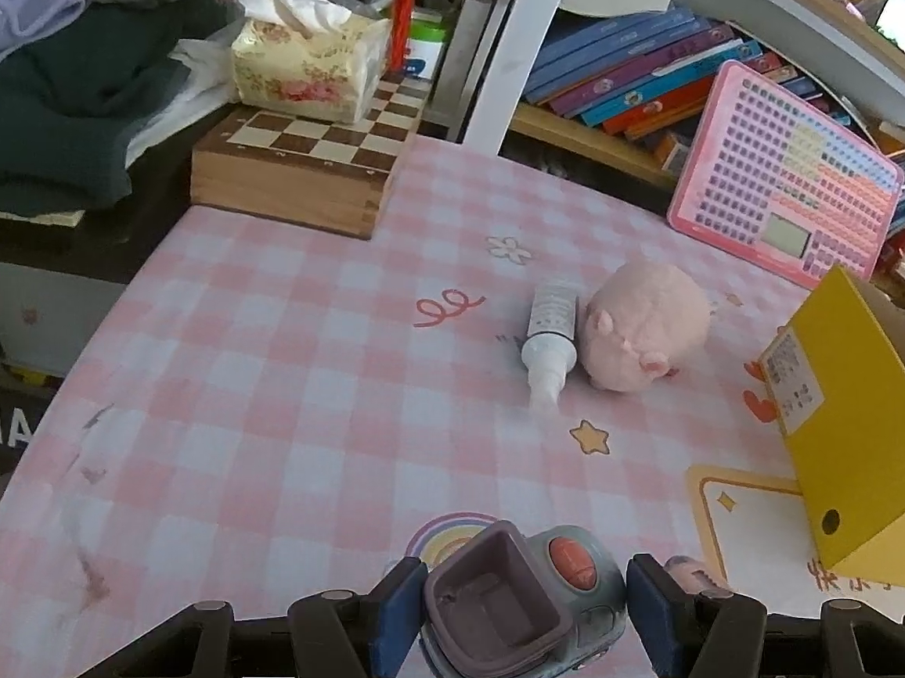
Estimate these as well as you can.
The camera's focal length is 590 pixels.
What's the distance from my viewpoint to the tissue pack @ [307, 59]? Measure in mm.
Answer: 345 mm
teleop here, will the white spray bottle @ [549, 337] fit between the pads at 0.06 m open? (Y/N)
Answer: Y
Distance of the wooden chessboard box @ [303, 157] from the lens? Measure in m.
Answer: 0.354 m
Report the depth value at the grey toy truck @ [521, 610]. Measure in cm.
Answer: 13.5 cm
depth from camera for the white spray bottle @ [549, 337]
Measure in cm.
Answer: 34.9 cm
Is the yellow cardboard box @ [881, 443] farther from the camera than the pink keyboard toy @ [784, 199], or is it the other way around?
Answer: the pink keyboard toy
